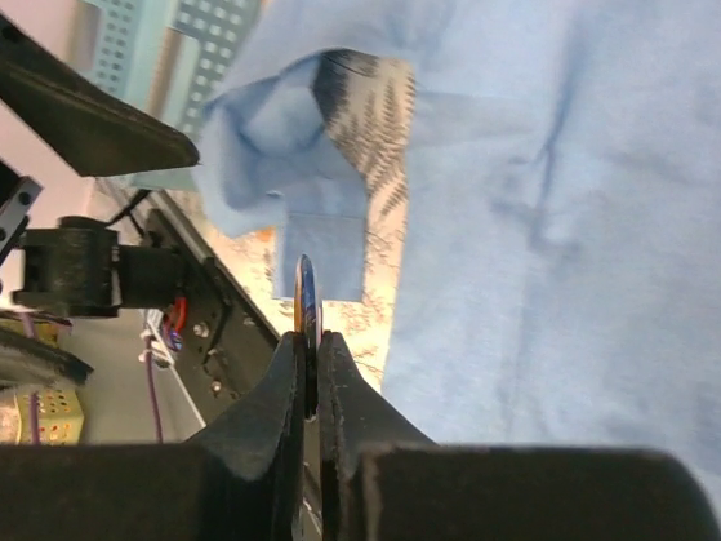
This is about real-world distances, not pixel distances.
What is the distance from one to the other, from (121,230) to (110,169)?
0.489 metres

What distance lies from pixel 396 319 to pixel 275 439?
0.282 m

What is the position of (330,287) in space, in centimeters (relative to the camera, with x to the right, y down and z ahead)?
(-2.1, 1.1, 37.4)

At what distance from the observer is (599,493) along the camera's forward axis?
0.105 feet

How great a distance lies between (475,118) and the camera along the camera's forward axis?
1.043 ft

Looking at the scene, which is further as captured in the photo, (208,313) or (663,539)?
(208,313)

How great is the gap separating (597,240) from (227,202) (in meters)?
0.245

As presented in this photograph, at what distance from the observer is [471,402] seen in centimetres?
30.6

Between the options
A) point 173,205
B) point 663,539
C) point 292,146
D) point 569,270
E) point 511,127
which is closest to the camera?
point 663,539

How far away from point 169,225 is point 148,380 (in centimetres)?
17.4

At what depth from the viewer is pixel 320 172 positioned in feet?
1.326

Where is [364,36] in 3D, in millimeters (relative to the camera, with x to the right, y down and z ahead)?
(2, -148, 355)

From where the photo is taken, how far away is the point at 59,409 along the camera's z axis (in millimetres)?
730

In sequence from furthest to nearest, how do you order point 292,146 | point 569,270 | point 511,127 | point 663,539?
point 292,146 → point 511,127 → point 569,270 → point 663,539

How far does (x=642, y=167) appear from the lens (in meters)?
0.259

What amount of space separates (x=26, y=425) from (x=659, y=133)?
2.510 feet

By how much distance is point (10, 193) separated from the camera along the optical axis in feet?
0.751

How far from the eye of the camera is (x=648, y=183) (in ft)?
0.844

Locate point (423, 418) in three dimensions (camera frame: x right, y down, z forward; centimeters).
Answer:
(3.5, 8.4, 32.1)

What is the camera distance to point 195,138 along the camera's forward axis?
1.658 ft

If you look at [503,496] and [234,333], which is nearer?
[503,496]

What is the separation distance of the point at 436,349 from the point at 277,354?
209 mm

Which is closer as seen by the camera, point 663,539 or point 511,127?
point 663,539
